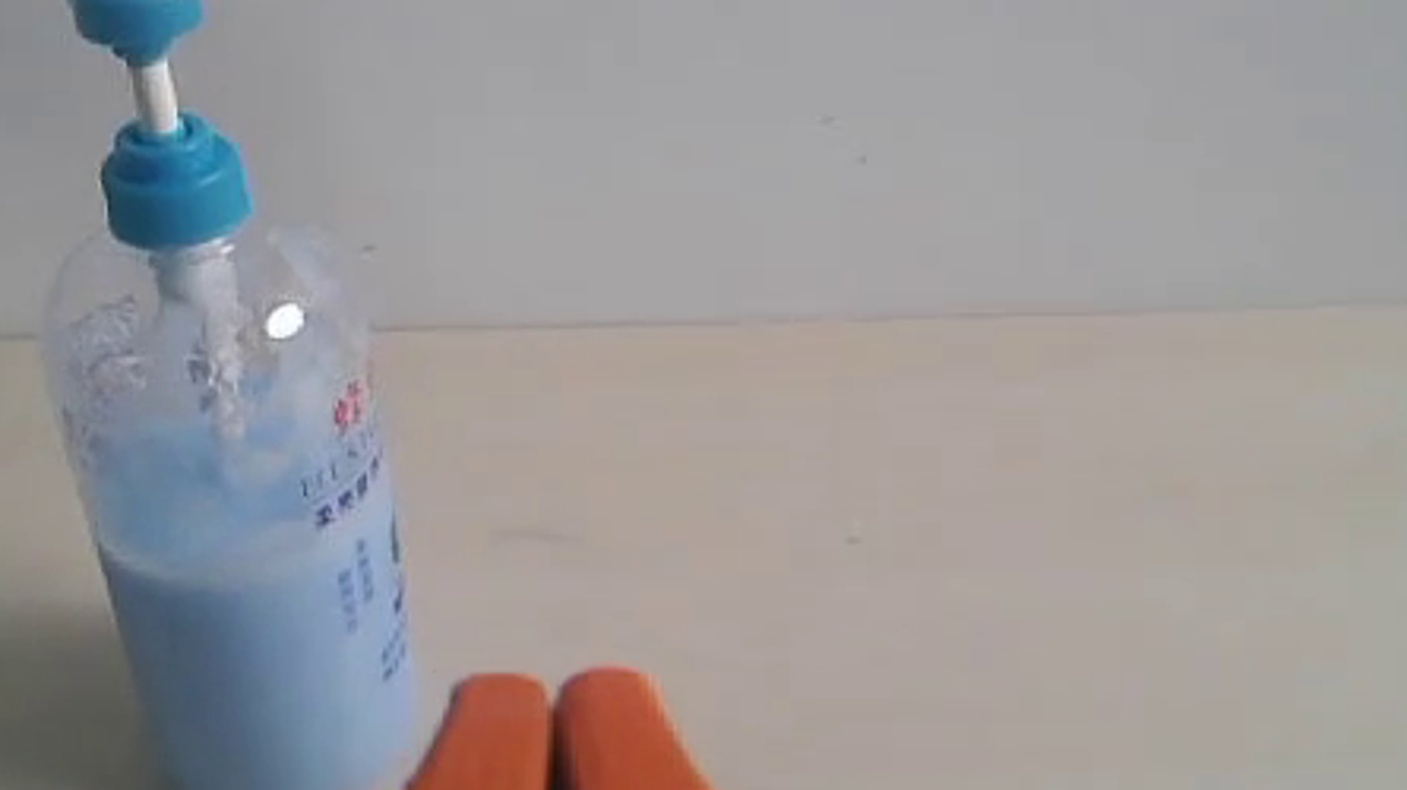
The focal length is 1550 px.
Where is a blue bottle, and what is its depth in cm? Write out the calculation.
Position in the image: (238, 510)
Edge pixels: (51, 400), (366, 348)
Apparent size = √((366 − 51)² + (400 − 348)²) = 319 px
Actual size ≈ 8.6 cm
Distance = focal length × actual size / apparent size = 1550 × 8.6 / 319 = 41.8 cm
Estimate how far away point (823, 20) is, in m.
0.606
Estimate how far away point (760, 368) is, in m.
0.670
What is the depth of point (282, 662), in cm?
44.4
